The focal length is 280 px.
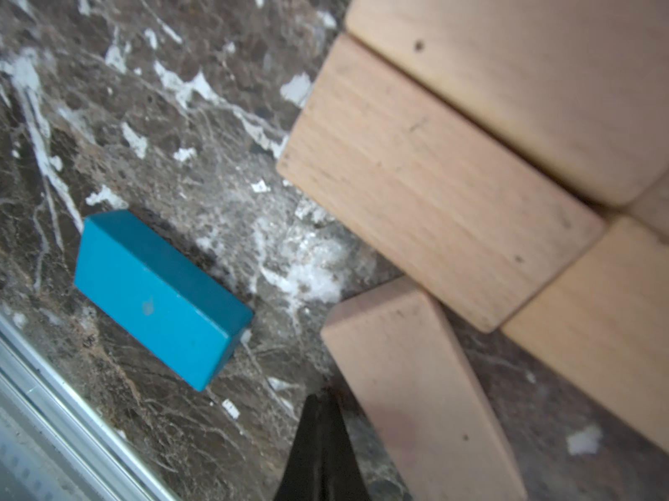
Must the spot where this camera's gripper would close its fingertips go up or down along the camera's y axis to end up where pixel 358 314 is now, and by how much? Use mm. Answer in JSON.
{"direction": "up", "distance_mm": 36}

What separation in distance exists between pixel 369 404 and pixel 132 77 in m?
0.115

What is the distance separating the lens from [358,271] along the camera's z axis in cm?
8.3

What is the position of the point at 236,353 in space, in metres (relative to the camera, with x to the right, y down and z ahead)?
(-0.038, 0.037, 0.105)

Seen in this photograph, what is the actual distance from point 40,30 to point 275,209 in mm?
97

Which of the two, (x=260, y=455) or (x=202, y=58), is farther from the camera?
(x=260, y=455)

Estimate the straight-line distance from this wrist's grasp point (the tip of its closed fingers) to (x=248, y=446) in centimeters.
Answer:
4.9

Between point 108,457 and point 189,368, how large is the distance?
0.127 m

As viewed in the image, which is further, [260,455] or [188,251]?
[260,455]

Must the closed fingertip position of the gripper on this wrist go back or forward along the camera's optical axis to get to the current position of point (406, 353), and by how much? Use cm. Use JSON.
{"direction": "back", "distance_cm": 2.4}

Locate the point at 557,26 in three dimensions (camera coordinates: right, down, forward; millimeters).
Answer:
(36, -34, 47)

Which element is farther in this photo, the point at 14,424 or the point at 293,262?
the point at 14,424

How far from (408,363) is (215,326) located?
0.057 metres

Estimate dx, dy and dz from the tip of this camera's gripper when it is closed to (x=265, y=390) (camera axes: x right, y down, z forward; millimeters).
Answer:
(-22, -1, 12)

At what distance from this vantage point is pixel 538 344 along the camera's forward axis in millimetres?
62

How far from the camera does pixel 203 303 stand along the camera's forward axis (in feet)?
0.286

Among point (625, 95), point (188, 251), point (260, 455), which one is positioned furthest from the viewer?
point (260, 455)

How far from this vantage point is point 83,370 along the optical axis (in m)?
0.137

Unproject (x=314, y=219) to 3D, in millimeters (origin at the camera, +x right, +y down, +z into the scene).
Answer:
(-6, -8, 82)

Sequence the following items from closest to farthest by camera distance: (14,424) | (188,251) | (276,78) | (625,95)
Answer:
(625,95), (276,78), (188,251), (14,424)

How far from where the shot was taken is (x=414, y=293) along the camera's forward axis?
66mm

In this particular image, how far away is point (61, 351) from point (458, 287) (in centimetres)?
18.9

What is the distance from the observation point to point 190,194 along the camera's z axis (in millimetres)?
91

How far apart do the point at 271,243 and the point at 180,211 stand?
0.115ft

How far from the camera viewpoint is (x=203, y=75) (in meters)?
0.078

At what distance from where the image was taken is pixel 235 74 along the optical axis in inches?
3.00

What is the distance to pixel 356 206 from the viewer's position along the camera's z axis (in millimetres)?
63
